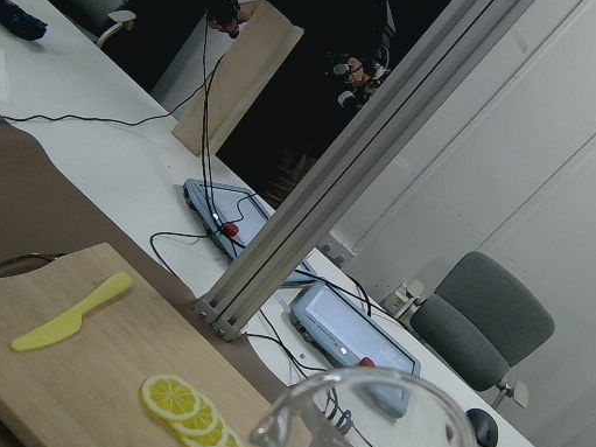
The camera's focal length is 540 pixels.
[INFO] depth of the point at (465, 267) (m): 2.12
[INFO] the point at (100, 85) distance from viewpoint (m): 1.30
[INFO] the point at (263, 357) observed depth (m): 0.90
